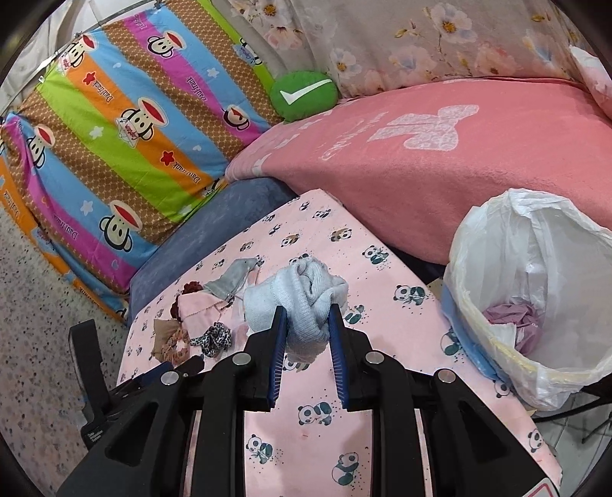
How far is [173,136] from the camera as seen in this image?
0.795m

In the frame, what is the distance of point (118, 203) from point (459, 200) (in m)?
1.108

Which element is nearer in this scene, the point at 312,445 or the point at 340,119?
the point at 312,445

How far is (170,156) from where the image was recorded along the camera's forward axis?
0.820 m

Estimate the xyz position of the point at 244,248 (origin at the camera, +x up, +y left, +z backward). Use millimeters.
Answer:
(19, 130, -480)

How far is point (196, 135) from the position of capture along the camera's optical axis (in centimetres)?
86.9

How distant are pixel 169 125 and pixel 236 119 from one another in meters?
0.334

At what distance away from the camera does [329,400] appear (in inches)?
7.56

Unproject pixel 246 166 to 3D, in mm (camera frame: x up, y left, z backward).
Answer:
(367, 247, -886)

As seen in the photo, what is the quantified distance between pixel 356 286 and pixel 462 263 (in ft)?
0.418

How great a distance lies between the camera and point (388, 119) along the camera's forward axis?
0.514 m

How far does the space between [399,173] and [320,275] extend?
327 mm

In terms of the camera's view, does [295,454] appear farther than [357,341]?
Yes

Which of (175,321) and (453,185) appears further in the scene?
(175,321)

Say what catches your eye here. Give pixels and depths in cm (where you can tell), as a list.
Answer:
- pink blanket [421,184]: 34.8 cm
- pale wadded cloth [302,302]: 11.4 cm
- bag-lined bin [535,367]

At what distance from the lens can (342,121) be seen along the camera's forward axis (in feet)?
2.244

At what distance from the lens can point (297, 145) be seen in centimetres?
69.0

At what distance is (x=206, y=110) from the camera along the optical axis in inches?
33.57
